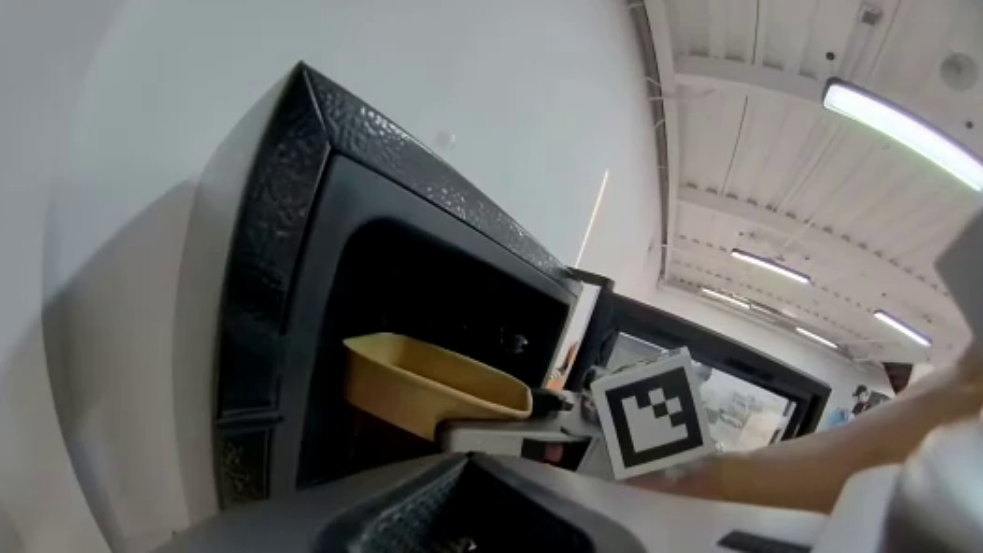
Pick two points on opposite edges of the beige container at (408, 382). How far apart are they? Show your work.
Actual span ~ 13.1 cm
Edges: (349, 363), (507, 420)
Span in pixels = sqrt((507 - 349)**2 + (420 - 363)**2) = 168 px
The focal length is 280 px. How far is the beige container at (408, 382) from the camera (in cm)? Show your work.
Distance from the camera = focal length * actual span / span in pixels = 280 * 13.1 / 168 = 21.8 cm
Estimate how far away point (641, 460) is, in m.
0.14
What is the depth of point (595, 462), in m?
0.17
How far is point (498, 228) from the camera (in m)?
0.16
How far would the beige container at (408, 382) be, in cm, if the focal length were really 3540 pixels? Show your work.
Distance from the camera = focal length * actual span / span in pixels = 3540 * 13.1 / 168 = 276.0 cm
